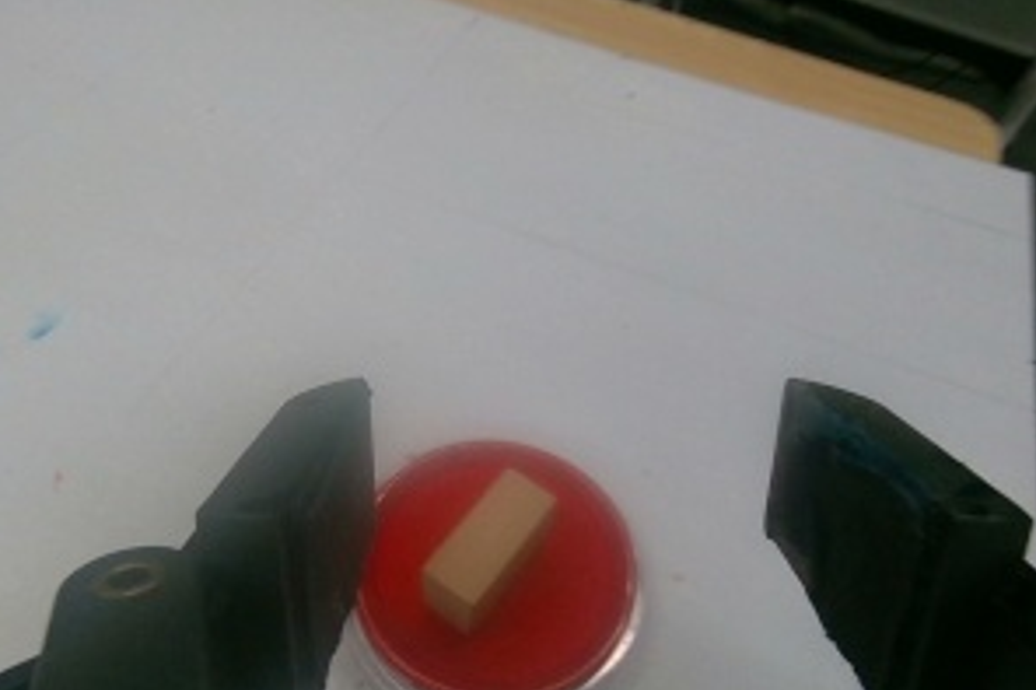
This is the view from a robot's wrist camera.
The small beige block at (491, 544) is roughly 17 millimetres across.
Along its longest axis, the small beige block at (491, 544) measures 38 millimetres.
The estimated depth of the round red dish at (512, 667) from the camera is 183 millimetres.
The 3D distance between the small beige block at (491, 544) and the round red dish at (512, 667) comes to 32 millimetres.
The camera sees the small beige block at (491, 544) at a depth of 177 millimetres.
